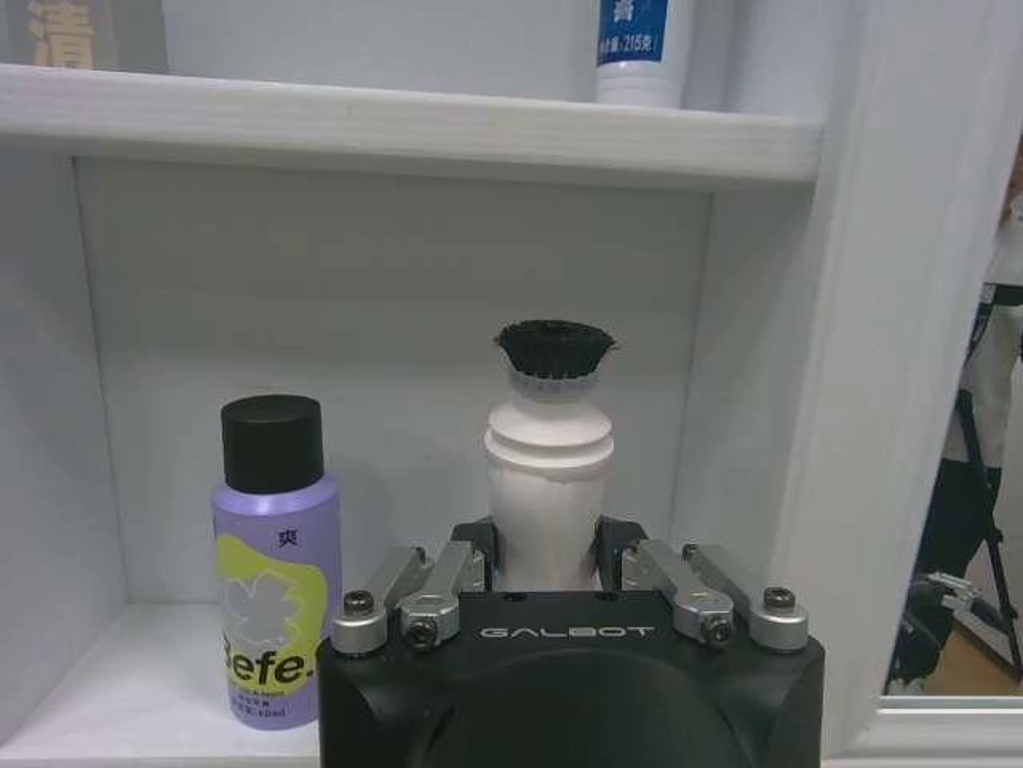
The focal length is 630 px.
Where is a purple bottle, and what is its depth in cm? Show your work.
Pixel: (275, 503)
Endpoints: (270, 395), (287, 727)
Span in pixels = √((287 − 270)² + (727 − 395)²) = 332 px
True span ≈ 12.5 cm
Depth = focal length × true span / span in pixels = 630 × 12.5 / 332 = 23.7 cm
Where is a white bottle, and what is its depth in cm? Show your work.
Pixel: (644, 40)
Endpoints: (598, 52), (688, 54)
Span in pixels = √((688 − 598)² + (54 − 52)²) = 90 px
True span ≈ 3.3 cm
Depth = focal length × true span / span in pixels = 630 × 3.3 / 90 = 23.1 cm
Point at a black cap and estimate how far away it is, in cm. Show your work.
Pixel: (272, 431)
Endpoints: (224, 447), (321, 441)
Span in pixels = √((321 − 224)² + (447 − 441)²) = 97 px
True span ≈ 3.2 cm
Depth = focal length × true span / span in pixels = 630 × 3.2 / 97 = 20.8 cm
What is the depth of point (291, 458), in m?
0.218
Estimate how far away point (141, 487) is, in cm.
29.3
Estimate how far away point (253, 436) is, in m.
0.213
